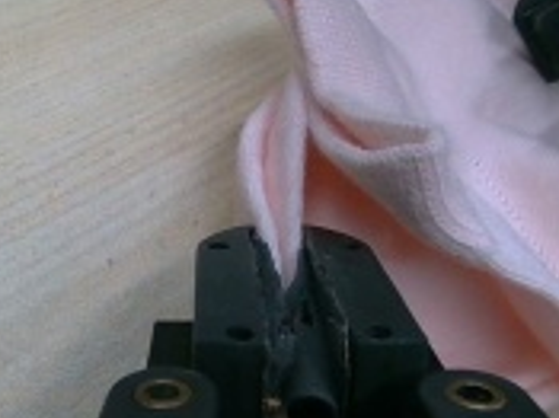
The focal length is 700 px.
How far from the camera would you say pixel (132, 157) is? No need to be exact. Answer: Pixel (132, 157) sits about 13 centimetres away.
How much depth separates pixel (372, 378) from pixel (330, 20)? No need to be exact. Answer: Pixel (330, 20) sits 4 centimetres further back.
From the camera's point of view, which is nearer: pixel (1, 410) or pixel (547, 237)? Answer: Pixel (1, 410) is closest.
What's the z-distance of pixel (391, 129) from the camera? No need to be exact. Answer: Roughly 11 centimetres.
How far into the scene is pixel (4, 330), counting from the camera? No need to be exact. Answer: About 10 centimetres from the camera.
